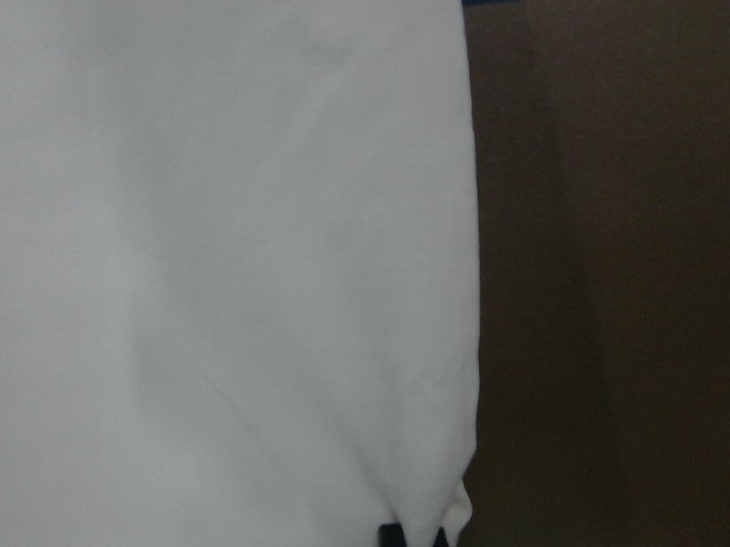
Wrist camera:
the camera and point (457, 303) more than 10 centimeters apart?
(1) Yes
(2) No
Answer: (1) Yes
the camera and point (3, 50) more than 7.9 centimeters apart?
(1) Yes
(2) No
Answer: (1) Yes
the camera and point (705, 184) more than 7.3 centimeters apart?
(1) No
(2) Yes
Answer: (2) Yes
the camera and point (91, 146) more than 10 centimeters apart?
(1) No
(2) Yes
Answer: (2) Yes
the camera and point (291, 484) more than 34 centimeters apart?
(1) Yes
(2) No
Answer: (2) No
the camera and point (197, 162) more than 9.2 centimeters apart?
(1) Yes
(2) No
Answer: (1) Yes
